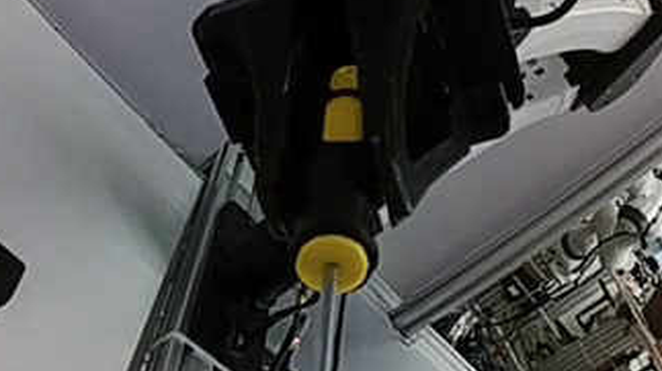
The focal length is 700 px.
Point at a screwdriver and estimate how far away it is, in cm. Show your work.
Pixel: (337, 263)
Endpoints: (297, 274), (366, 278)
Size in pixels = √((366 − 297)² + (278 − 274)²) = 69 px
True size ≈ 1.4 cm
Distance = focal length × true size / size in pixels = 700 × 1.4 / 69 = 14.2 cm
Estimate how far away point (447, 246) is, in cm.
80.5
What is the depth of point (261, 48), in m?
0.190
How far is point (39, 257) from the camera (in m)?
0.449
